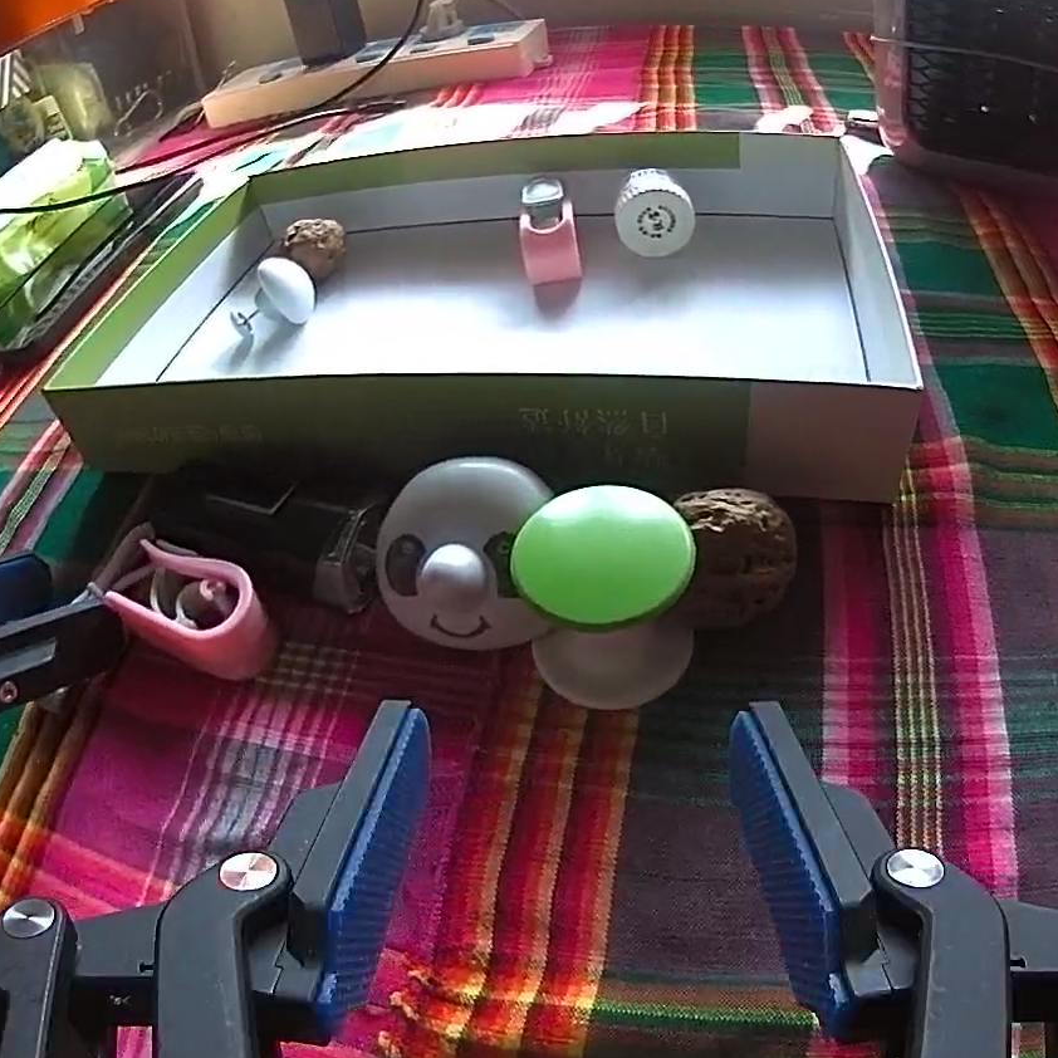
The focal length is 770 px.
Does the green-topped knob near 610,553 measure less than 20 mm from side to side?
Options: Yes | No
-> No
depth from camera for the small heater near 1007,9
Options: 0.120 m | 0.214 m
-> 0.214 m
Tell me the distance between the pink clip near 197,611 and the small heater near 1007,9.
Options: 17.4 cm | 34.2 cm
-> 34.2 cm
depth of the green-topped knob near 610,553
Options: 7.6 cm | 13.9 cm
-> 13.9 cm
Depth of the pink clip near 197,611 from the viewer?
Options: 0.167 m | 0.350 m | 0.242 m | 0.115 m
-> 0.167 m
